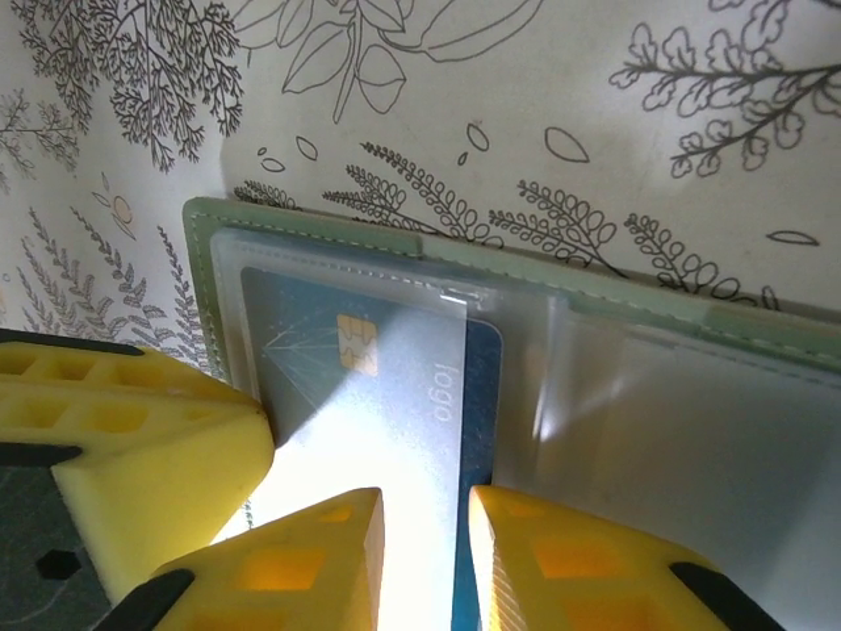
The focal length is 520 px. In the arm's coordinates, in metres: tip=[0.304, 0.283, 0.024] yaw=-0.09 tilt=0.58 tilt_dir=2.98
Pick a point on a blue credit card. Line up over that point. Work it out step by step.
Blue credit card: at (484, 383)
Spot straight below the gripper: (438, 501)
Gap right in the image ≈ 0.008 m
Gap up in the image ≈ 0.029 m
Image right, in the arm's axes = (cos(yaw), sin(yaw)) = (cos(-0.09), sin(-0.09)) = (0.996, -0.090)
Image up, in the arm's axes = (-sin(yaw), cos(yaw)) = (0.090, 0.996)
Move = gap right × image right + gap up × image up = 0.008 × (0.996, -0.090) + 0.029 × (0.090, 0.996) = (0.011, 0.028) m
New position = tip + move = (0.304, 0.283) + (0.011, 0.028) = (0.315, 0.311) m
Distance to move = √(0.011² + 0.028²) = 0.030 m
Lined up before moving (within 0.02 m)? 0.030 ≥ 0.02, so no
